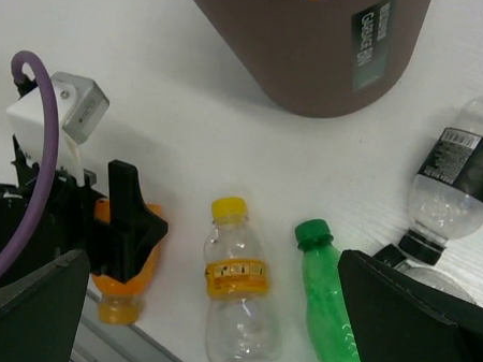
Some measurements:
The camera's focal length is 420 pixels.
Prompt: A scanner reads this picture one horizontal line at a time, beginning with the bottom line. Which of the yellow-orange cap near (230, 206) or the orange bottle near (120, 306) does it reach first?
(a) the yellow-orange cap
(b) the orange bottle
Response: (b) the orange bottle

Prompt: If the yellow-orange cap near (230, 206) and the orange bottle near (120, 306) traded places, would the orange bottle near (120, 306) end up to the right or left of the yellow-orange cap near (230, 206)?
(a) right
(b) left
Response: (a) right

Prompt: In a horizontally flipped copy of this image, which side of the orange bottle near (120, 306) would the yellow-orange cap near (230, 206) be on, right or left?
(a) right
(b) left
Response: (b) left

